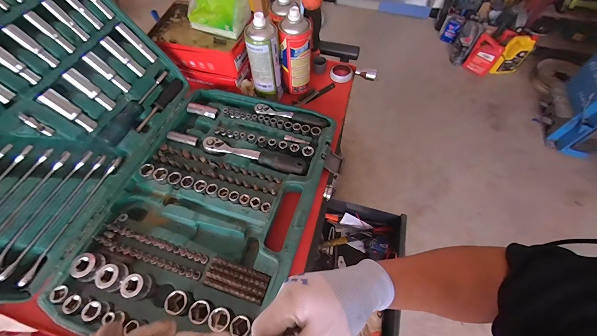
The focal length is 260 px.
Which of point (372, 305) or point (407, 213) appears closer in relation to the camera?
point (372, 305)

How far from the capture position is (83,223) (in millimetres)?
416

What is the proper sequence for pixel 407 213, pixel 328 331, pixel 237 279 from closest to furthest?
pixel 328 331 < pixel 237 279 < pixel 407 213

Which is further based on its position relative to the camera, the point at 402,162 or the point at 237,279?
the point at 402,162

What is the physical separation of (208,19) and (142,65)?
165 millimetres

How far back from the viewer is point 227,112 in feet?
1.80

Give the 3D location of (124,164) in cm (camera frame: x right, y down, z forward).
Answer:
(-31.1, -0.6, 47.4)

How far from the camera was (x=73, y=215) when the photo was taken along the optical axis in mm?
422

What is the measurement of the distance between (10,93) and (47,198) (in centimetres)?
15.4

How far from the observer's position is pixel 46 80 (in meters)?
0.40

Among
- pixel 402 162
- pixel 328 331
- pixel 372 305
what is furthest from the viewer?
pixel 402 162

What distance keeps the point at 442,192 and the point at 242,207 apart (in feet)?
5.22

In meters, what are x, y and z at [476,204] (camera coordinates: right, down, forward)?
(1.105, 0.229, 1.642)

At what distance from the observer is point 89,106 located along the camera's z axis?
44.1cm

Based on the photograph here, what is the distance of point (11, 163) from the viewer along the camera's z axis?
36.8 cm

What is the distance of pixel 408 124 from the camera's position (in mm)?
1921

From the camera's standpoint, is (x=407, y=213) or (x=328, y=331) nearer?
(x=328, y=331)

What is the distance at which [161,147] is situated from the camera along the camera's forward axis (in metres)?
0.50

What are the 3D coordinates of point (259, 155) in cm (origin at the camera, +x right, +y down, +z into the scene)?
(-7.2, -2.4, 48.6)

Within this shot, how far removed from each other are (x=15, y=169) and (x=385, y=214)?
3.871ft

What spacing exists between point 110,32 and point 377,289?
58.9 cm

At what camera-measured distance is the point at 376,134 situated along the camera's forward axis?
6.120ft

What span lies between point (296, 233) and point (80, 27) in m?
0.49
